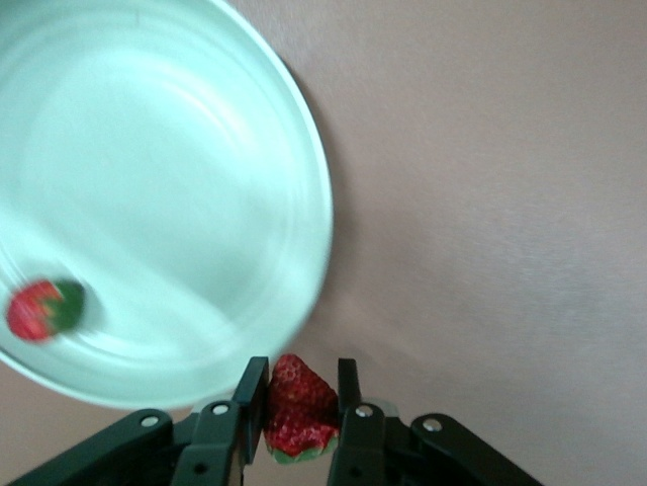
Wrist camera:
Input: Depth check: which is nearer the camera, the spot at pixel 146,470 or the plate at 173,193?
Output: The spot at pixel 146,470 is nearer.
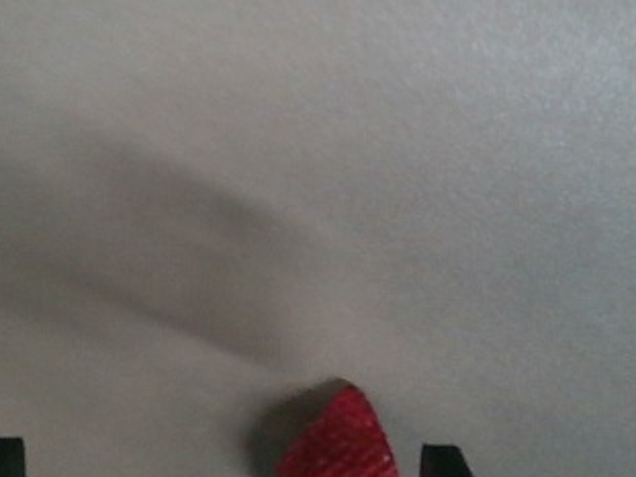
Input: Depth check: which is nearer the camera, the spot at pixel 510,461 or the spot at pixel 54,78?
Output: The spot at pixel 54,78 is nearer.
